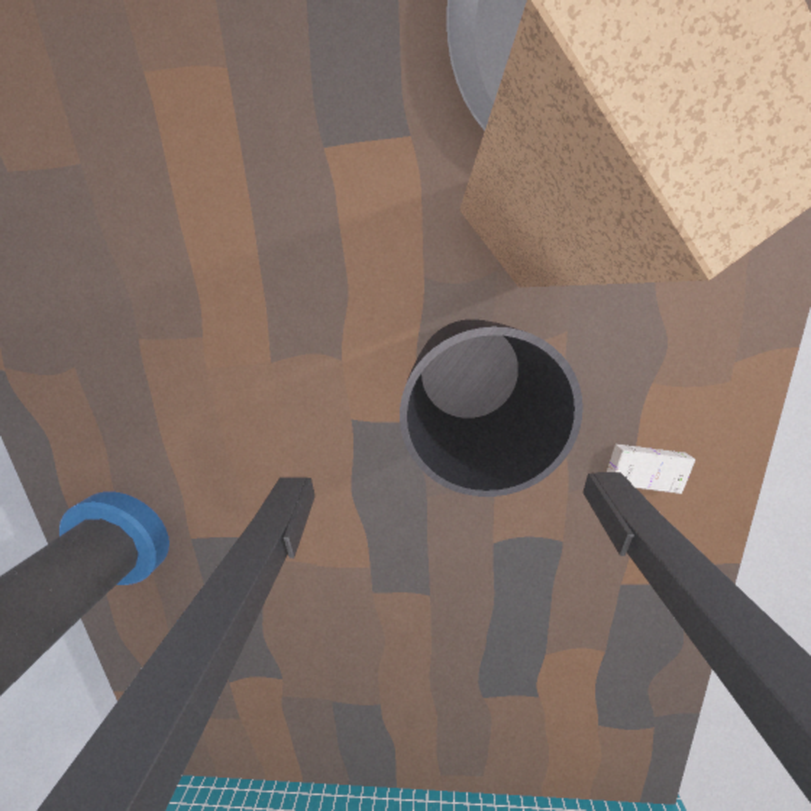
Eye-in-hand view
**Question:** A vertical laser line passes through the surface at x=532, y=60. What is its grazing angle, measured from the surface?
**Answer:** 0 deg

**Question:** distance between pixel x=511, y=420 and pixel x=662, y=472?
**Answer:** 5 inches

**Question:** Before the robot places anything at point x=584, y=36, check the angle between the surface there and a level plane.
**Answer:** 0 deg

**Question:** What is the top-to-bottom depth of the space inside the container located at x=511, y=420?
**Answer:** 4 inches

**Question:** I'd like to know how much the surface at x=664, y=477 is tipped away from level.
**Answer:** 0 deg

